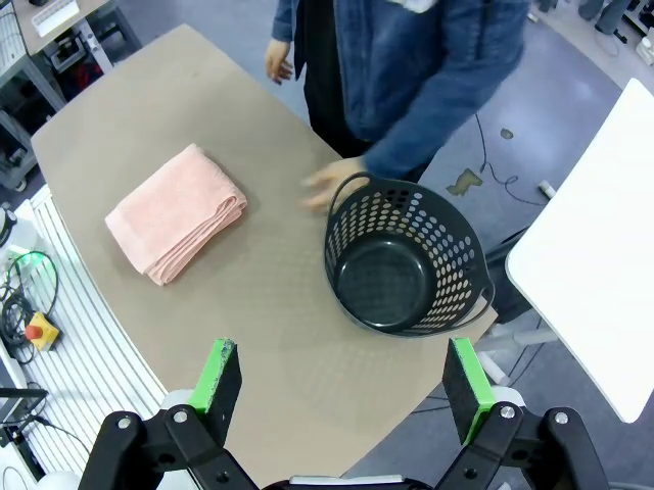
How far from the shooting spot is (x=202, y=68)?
2.872 ft

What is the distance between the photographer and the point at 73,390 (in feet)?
2.466

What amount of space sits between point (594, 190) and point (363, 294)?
0.717 meters

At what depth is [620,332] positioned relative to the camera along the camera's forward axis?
70.7 centimetres

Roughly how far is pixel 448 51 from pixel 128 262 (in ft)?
2.406

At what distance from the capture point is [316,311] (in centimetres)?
70.0

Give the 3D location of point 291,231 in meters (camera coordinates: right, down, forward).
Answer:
(-0.074, -0.042, 0.747)

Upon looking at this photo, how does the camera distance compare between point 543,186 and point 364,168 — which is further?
point 543,186

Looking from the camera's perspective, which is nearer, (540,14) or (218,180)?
(218,180)

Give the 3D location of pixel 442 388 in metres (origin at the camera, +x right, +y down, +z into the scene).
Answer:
(0.506, 0.603, 1.507)

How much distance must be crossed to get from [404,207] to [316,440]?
0.455 meters

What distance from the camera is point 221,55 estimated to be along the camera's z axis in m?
0.891

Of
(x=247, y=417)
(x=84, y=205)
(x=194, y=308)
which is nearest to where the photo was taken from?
(x=247, y=417)

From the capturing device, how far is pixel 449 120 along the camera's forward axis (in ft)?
1.848

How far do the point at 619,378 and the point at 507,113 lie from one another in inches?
69.67

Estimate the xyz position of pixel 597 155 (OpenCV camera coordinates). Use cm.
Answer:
(79.2, -28.4, 86.1)

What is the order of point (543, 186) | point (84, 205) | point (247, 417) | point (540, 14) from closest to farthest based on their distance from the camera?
point (247, 417), point (84, 205), point (543, 186), point (540, 14)

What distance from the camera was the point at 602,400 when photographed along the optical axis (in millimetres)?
1489

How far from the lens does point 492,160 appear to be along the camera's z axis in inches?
72.98

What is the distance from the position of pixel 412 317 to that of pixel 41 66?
7.055 ft

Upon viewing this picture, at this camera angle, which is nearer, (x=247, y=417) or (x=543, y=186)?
(x=247, y=417)

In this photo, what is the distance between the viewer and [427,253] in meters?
0.696

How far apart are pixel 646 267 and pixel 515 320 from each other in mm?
917
